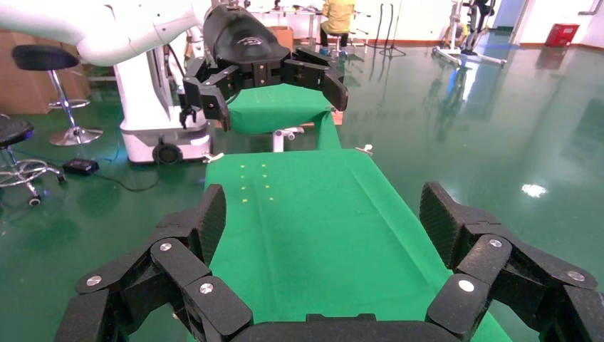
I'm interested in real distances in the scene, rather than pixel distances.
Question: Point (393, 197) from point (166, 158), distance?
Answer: 179.2 centimeters.

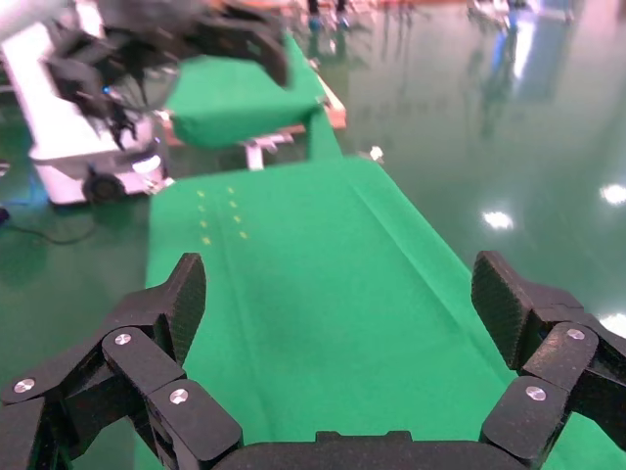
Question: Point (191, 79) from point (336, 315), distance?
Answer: 144.6 centimeters.

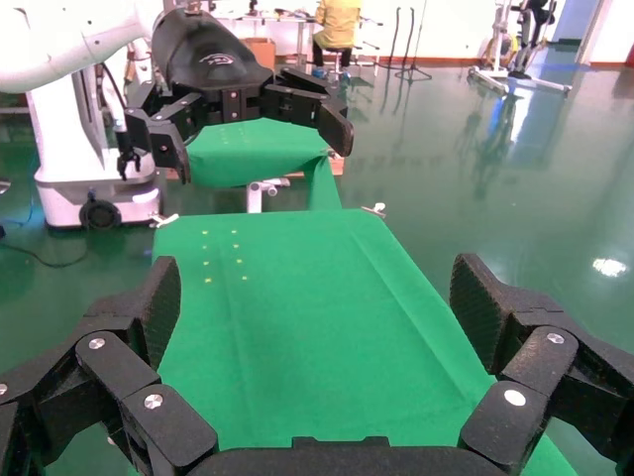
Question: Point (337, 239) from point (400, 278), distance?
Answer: 20.2 centimeters.

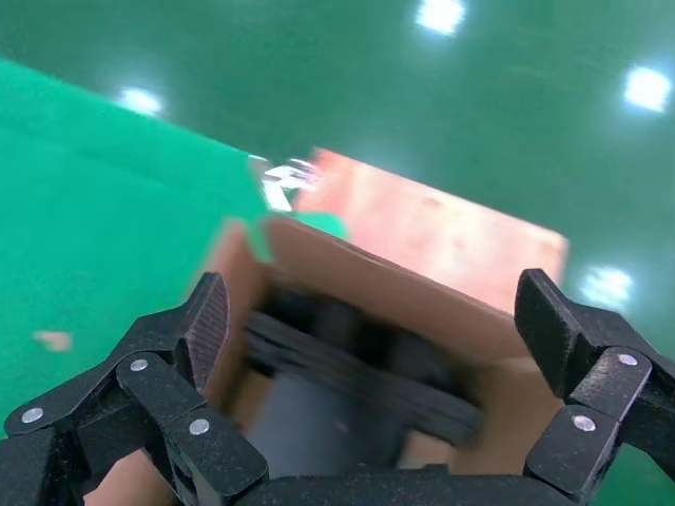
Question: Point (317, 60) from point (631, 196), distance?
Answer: 45.5 centimeters.

